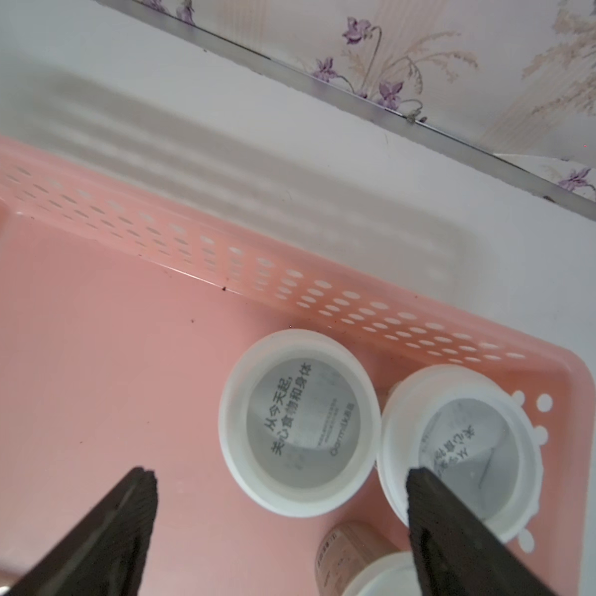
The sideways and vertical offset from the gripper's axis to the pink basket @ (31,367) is 15 centimetres left and 4 centimetres down.
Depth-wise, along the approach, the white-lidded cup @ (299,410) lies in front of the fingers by 5 centimetres.
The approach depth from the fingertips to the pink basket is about 10 centimetres.
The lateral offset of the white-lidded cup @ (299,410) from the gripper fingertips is 1 centimetre right.
